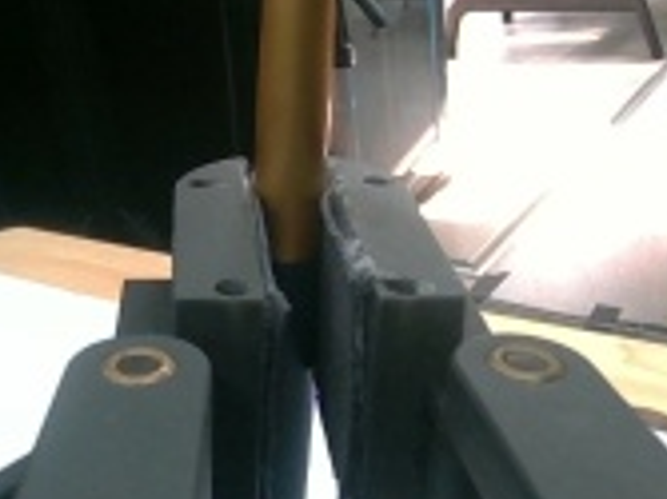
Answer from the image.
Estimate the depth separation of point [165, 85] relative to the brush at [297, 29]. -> 1439 millimeters.
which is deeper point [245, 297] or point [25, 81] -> Point [25, 81].
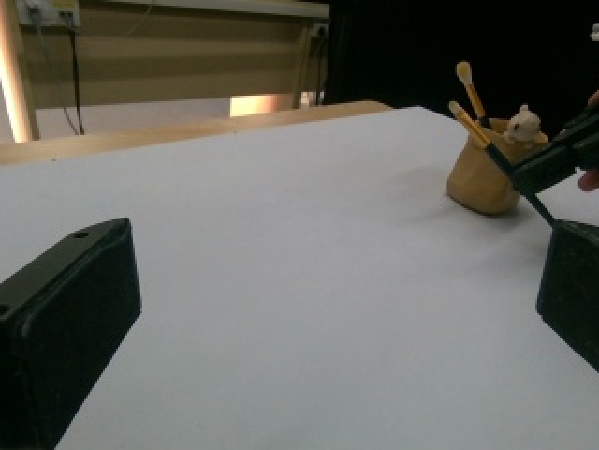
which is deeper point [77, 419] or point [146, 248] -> Point [146, 248].
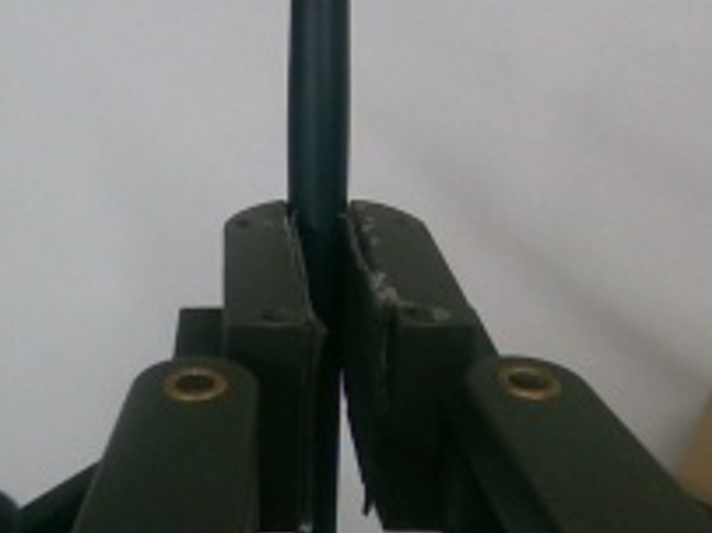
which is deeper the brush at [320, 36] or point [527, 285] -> Point [527, 285].
